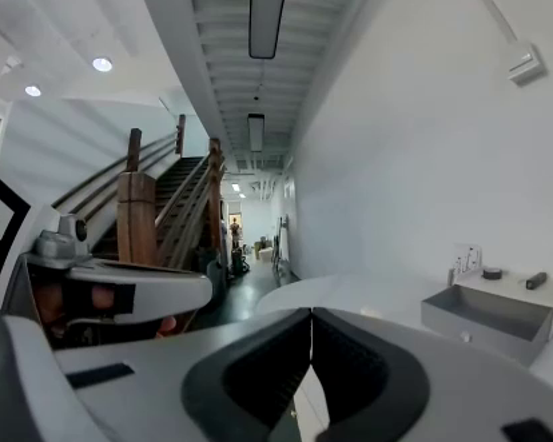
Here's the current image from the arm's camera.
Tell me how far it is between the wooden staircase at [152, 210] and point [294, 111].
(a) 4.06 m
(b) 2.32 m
b
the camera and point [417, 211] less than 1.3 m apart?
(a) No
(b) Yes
b
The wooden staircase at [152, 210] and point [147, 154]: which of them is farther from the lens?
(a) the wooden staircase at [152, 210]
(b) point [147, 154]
b
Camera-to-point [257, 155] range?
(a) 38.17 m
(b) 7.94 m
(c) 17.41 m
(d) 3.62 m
d
